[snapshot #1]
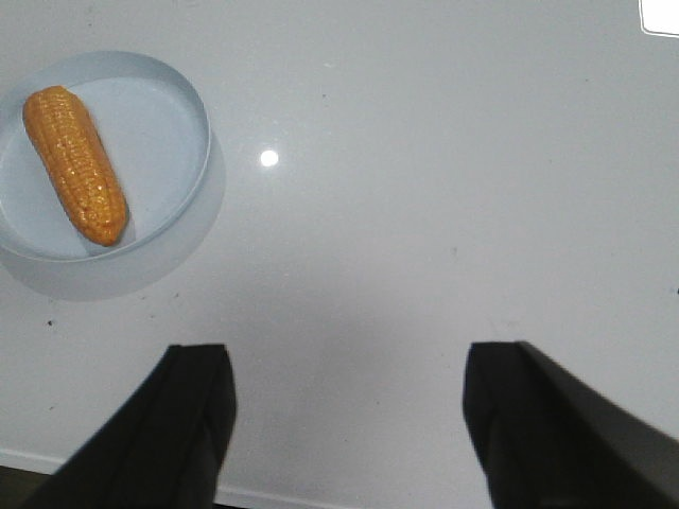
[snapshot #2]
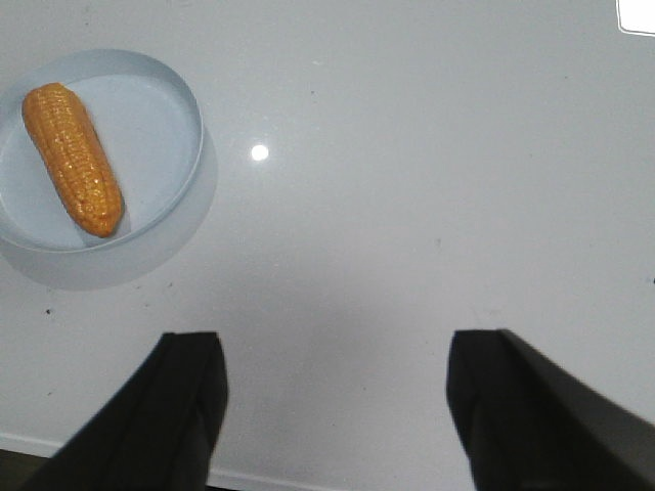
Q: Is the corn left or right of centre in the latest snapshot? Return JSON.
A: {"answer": "left"}
